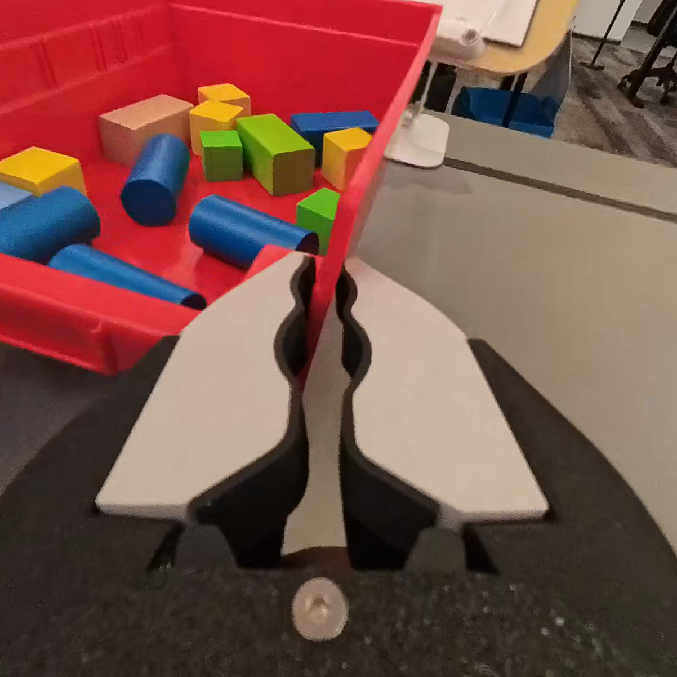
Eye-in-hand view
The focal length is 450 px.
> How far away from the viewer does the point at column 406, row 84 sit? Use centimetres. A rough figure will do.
17 cm.
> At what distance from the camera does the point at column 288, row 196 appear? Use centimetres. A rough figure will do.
28 cm.
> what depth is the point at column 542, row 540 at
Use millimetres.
64 mm.
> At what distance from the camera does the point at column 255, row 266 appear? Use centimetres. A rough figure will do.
16 cm.
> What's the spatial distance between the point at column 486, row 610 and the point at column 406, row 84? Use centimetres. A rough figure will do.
17 cm.
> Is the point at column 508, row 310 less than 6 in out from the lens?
No.
